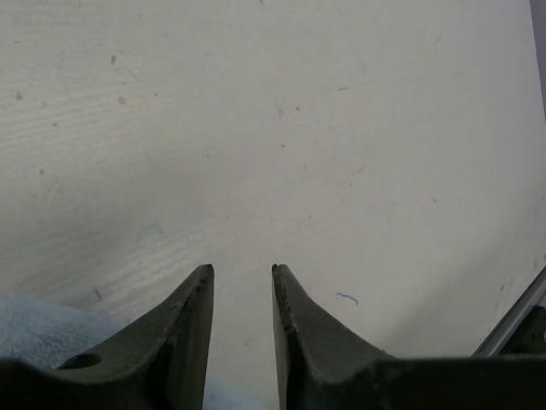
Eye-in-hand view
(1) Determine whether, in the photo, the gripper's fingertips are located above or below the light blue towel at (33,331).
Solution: above
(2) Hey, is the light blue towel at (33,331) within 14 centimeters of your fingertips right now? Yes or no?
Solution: yes
